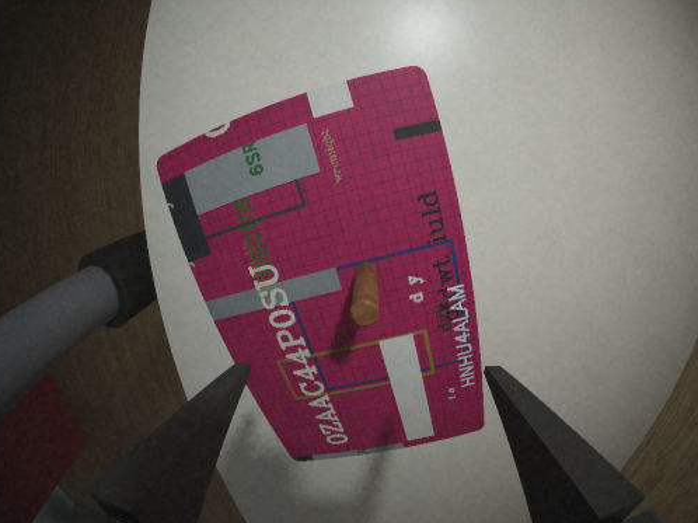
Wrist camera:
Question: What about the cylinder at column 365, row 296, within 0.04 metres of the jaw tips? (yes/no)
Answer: no

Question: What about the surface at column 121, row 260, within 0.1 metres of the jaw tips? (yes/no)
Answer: no

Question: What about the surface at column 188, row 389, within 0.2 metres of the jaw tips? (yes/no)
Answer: no

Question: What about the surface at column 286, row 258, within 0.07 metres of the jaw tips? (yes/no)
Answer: no

